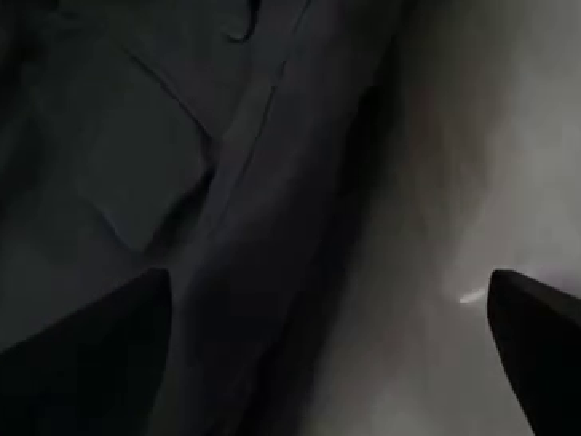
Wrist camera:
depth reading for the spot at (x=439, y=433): 13.8cm
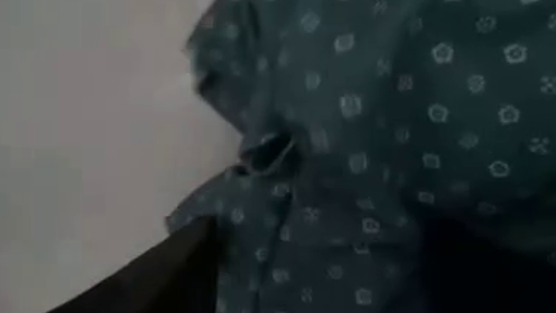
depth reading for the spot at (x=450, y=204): 10.1cm
